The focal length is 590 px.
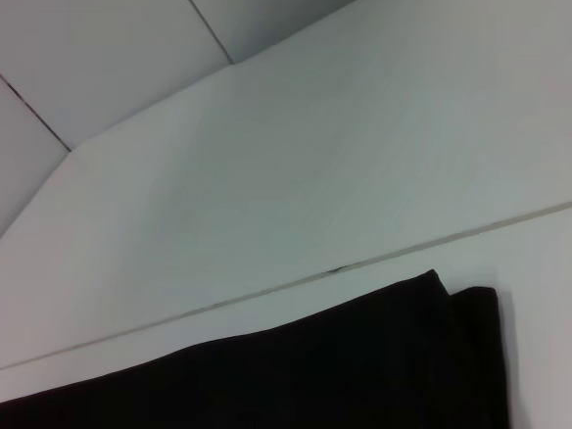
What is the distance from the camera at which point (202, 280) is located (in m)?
0.540

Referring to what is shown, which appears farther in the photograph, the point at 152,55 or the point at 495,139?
the point at 152,55

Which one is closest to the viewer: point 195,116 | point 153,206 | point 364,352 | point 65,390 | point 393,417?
point 393,417

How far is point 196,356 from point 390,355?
0.570ft

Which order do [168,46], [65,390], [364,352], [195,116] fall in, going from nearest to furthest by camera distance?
[364,352], [65,390], [195,116], [168,46]

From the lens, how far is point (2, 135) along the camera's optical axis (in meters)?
1.093

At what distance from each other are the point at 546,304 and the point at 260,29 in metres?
0.775

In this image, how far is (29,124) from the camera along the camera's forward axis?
1.142 meters

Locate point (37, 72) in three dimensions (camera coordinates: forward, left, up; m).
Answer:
(1.096, 0.450, 0.257)

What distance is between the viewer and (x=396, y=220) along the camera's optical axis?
44.5 cm

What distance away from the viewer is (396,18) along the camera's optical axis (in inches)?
29.56

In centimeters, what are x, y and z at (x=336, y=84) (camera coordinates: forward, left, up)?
(70.0, -5.9, 15.3)

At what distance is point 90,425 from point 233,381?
13.9 centimetres

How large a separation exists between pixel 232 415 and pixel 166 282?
0.717 ft

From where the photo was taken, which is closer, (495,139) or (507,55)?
(495,139)

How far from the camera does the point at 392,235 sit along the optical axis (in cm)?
43.5

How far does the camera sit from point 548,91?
45.9cm

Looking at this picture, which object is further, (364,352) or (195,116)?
(195,116)

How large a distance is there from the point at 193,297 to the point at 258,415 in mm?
180

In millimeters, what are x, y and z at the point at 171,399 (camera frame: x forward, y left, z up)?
(432, 82, -134)

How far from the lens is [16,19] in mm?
1035

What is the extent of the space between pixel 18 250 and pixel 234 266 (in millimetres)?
524

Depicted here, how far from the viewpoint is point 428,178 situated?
461mm
